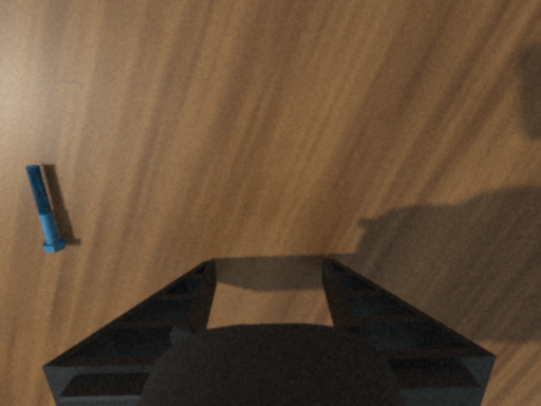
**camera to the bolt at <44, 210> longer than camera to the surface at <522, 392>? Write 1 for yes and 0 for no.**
0

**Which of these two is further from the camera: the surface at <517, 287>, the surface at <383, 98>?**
the surface at <517, 287>

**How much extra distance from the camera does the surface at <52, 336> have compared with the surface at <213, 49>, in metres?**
~0.035 meters

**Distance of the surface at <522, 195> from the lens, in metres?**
~0.114 meters

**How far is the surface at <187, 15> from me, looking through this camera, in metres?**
~0.088 meters

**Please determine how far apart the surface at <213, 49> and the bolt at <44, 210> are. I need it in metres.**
~0.079 meters

